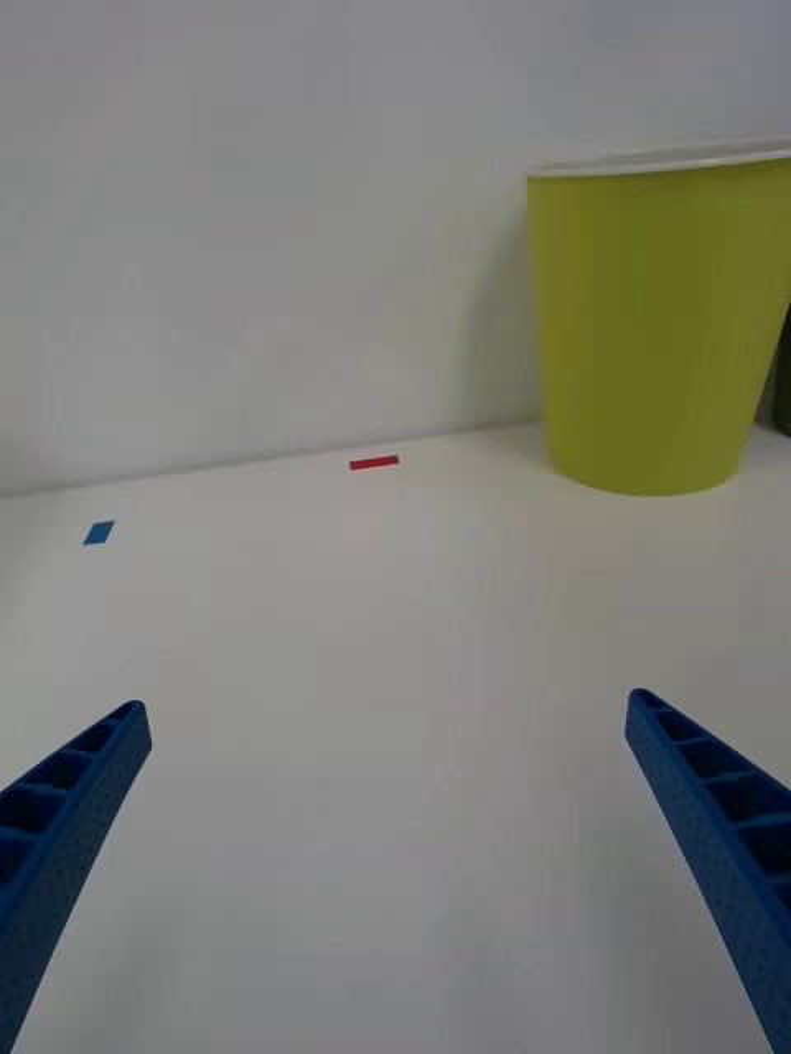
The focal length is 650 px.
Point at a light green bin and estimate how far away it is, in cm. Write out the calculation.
Position in the image: (661, 313)
Edge pixels: (657, 165), (678, 494)
Size in the image = sqrt((678 - 657)^2 + (494 - 165)^2) = 330 px
Actual size: about 23.4 cm
Distance from the camera = focal length * actual size / size in the image = 650 * 23.4 / 330 = 46.1 cm
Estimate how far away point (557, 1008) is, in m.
0.20
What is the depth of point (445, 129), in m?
0.51
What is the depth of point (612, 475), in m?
0.51
